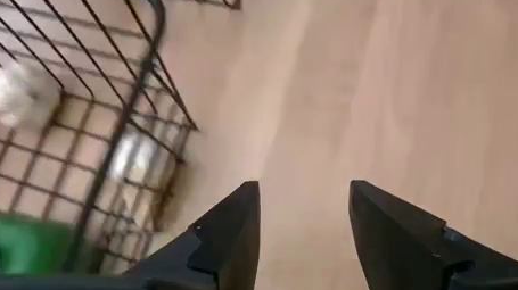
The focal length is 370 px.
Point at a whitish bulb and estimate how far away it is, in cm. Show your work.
Pixel: (23, 89)
Edge pixels: (15, 126), (30, 66)
Span in pixels = √((30 − 15)² + (126 − 66)²) = 62 px
Real span ≈ 4.5 cm
Distance = focal length × real span ÷ span in pixels = 370 × 4.5 ÷ 62 = 26.9 cm
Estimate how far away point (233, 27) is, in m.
0.290
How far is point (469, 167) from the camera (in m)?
0.240
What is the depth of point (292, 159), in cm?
25.7
